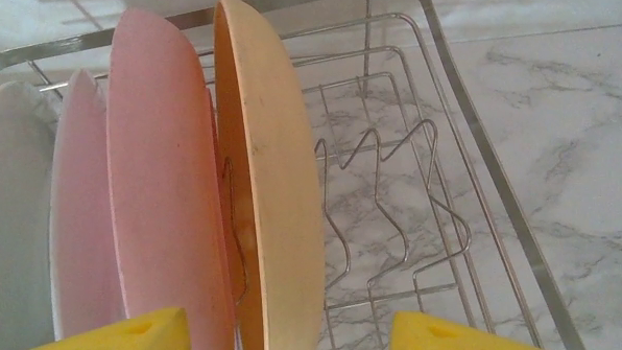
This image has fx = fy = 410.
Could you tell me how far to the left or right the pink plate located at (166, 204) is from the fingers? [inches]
1.5 inches left to line up with the pink plate located at (166, 204).
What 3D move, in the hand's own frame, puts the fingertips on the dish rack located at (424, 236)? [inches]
The TCP reaches the dish rack located at (424, 236) after a tool-frame translation of 3.9 inches right, 3.9 inches down and 7.4 inches forward.
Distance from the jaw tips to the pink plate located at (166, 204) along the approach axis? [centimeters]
It's 3.9 centimeters.
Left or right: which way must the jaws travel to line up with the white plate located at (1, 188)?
I'd say left.
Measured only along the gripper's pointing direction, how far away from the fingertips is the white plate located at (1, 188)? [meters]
0.076 meters more.
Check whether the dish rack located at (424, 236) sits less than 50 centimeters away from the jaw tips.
Yes
